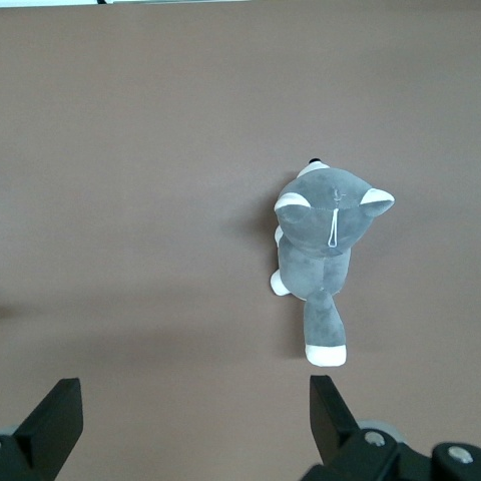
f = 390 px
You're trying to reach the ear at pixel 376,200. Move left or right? right
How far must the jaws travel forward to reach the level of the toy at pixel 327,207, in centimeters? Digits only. 29.4
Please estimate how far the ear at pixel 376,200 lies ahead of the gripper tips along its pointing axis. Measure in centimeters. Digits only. 29.2
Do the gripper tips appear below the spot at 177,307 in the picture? yes
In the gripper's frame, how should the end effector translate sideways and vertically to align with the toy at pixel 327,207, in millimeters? right: 136, then up: 66
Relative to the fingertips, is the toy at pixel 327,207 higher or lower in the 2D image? higher
